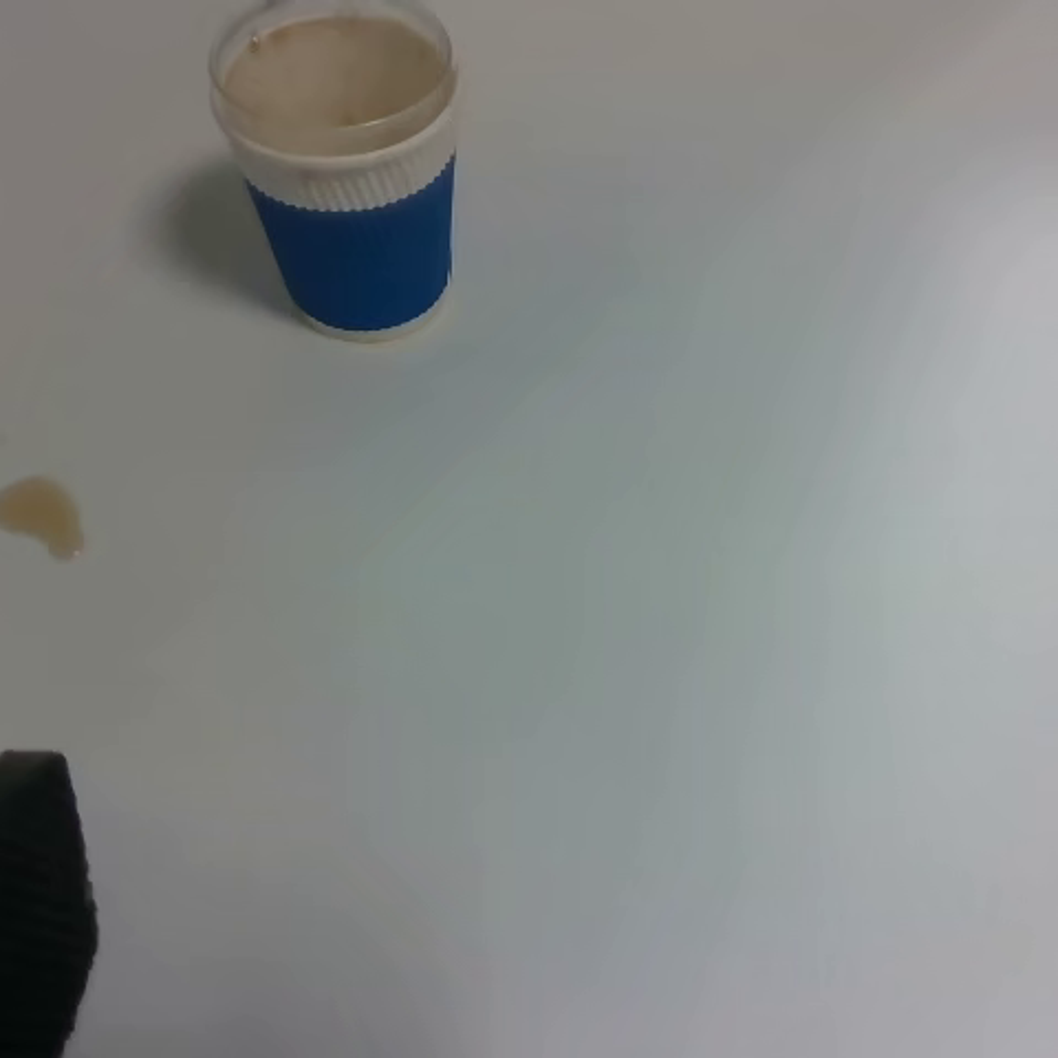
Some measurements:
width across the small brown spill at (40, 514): 1.9 centimeters
